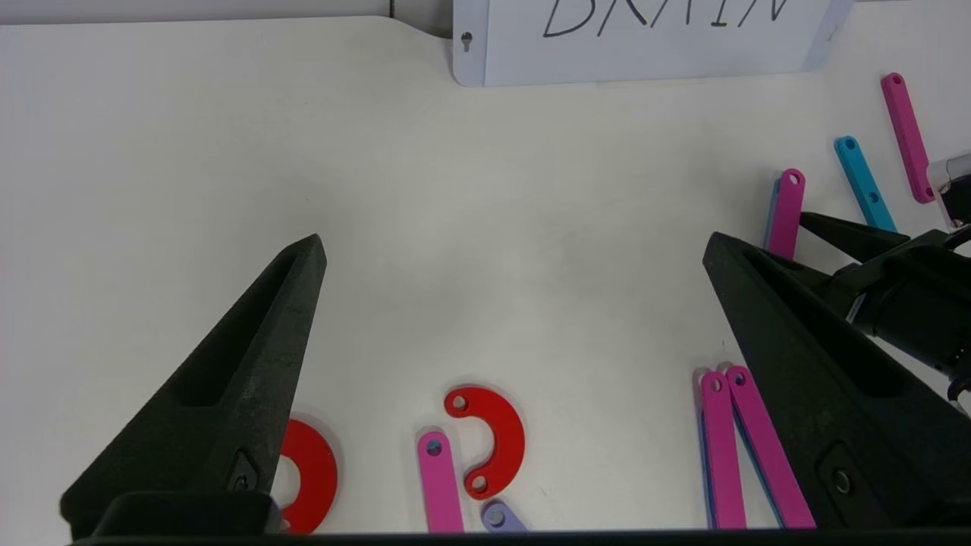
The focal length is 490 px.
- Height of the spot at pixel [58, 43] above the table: 0 inches
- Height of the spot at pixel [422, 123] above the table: 0 inches
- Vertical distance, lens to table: 13 inches
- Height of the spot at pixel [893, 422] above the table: 10 inches
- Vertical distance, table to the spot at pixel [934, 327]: 4 inches
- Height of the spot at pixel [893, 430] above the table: 10 inches
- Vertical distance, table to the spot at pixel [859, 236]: 2 inches
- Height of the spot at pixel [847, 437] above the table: 10 inches
